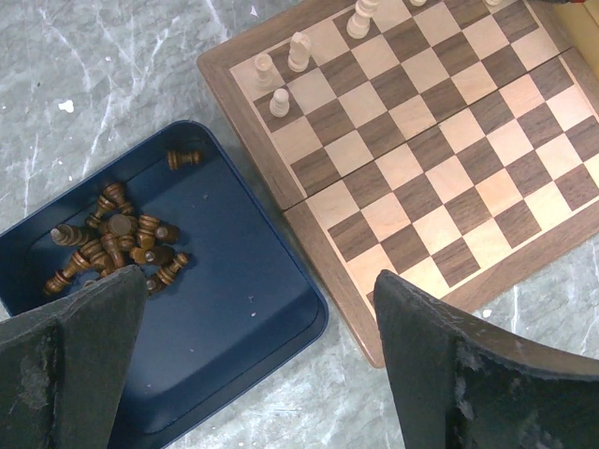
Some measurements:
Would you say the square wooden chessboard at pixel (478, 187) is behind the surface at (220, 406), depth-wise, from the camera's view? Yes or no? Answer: Yes
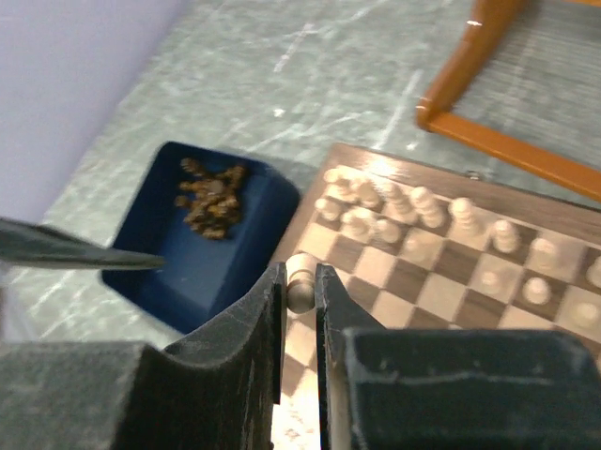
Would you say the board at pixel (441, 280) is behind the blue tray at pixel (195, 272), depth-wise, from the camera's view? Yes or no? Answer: No
